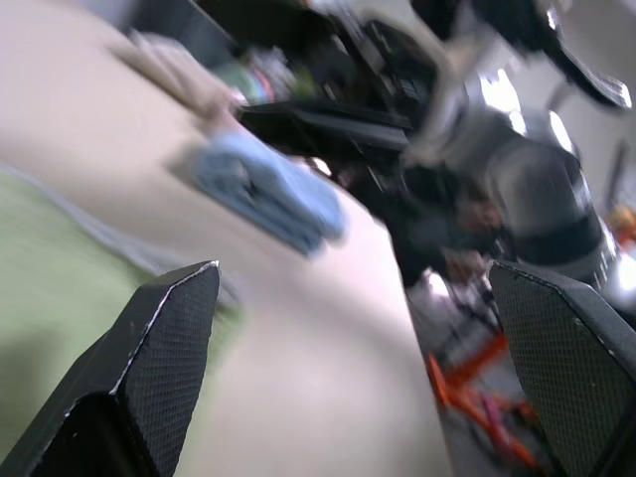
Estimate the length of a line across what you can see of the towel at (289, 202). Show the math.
Actual size ≈ 14.5 cm
Endpoints: (204, 148), (341, 235)
Apparent size = sqrt((341 - 204)^2 + (235 - 148)^2) = 162 px
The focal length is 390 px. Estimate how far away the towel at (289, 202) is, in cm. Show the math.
Distance from the camera = focal length * actual size / apparent size = 390 * 14.5 / 162 = 34.9 cm
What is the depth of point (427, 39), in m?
0.171
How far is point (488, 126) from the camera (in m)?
0.227
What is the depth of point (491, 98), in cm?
21.8
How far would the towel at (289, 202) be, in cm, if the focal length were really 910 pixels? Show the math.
Distance from the camera = focal length * actual size / apparent size = 910 * 14.5 / 162 = 81.5 cm
